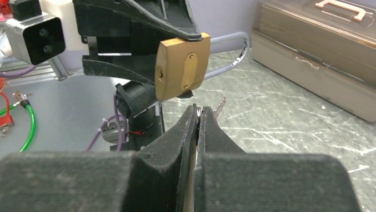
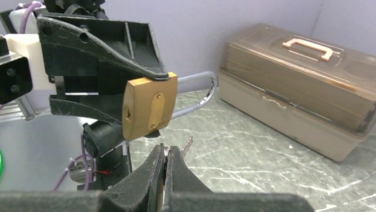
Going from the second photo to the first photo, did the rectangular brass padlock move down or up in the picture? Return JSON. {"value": "up"}
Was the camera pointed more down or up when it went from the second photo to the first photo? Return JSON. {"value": "down"}
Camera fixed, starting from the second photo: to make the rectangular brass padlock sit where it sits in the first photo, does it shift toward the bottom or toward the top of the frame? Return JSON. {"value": "toward the top"}
